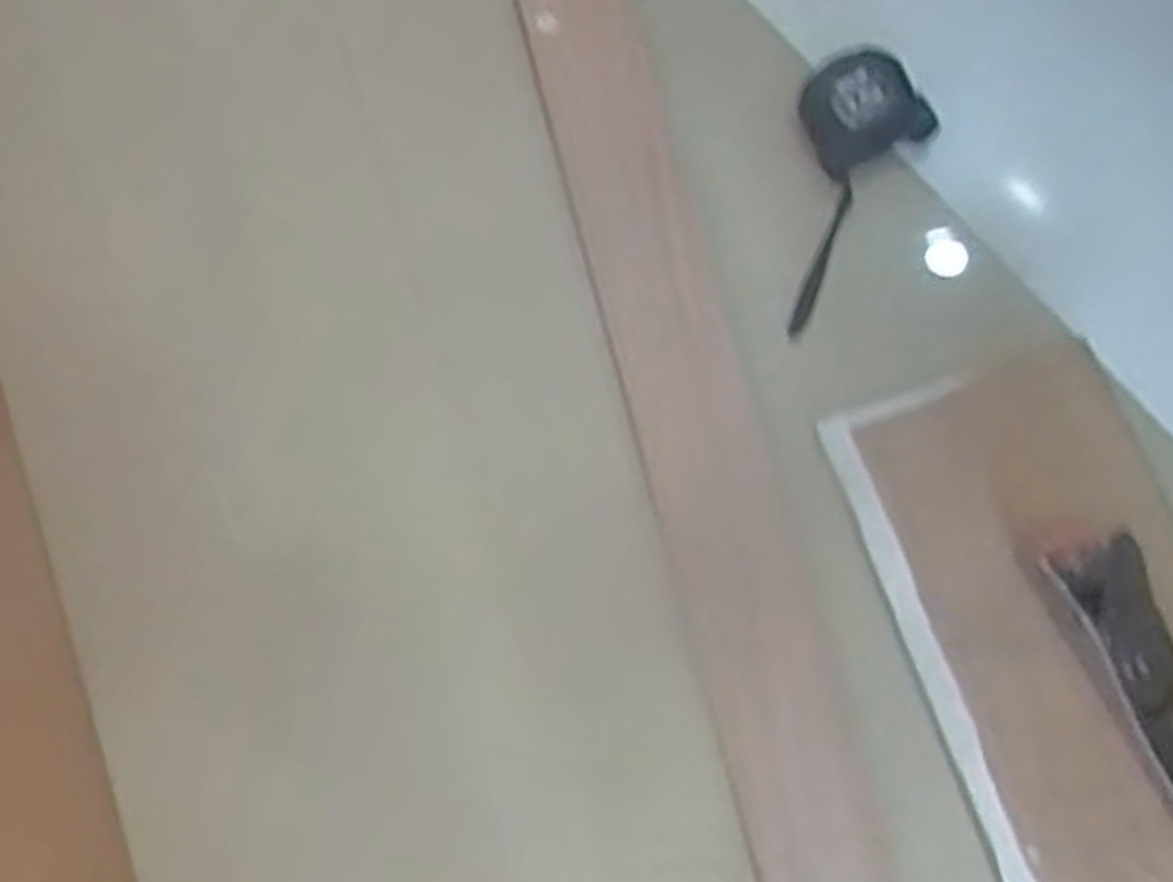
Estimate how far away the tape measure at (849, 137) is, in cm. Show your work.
Endpoints: (933, 113), (787, 336)
True size: about 20.0 cm
Size in pixels = sqrt((933 - 787)^2 + (336 - 113)^2) = 267 px
Focal length: about 1130 px
Depth = focal length * true size / size in pixels = 1130 * 20.0 / 267 = 84.6 cm
